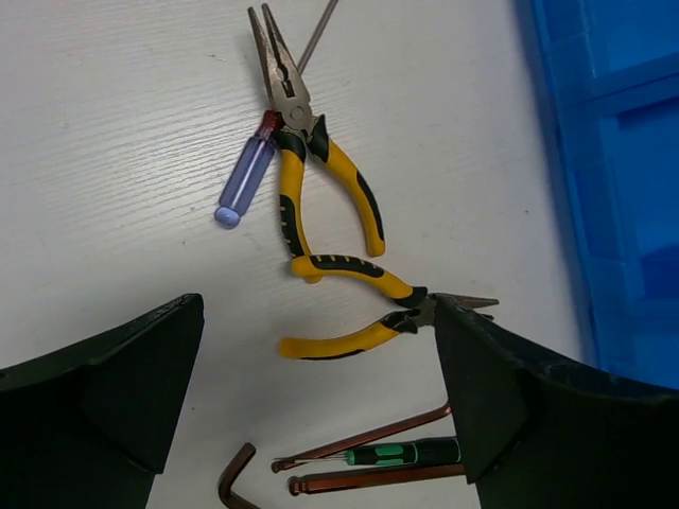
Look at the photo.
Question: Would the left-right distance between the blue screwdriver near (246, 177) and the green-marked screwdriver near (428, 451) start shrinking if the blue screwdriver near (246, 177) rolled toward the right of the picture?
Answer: yes

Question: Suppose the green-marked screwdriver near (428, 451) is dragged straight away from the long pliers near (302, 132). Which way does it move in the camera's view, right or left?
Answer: right

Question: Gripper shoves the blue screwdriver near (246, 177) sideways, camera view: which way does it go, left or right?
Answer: left

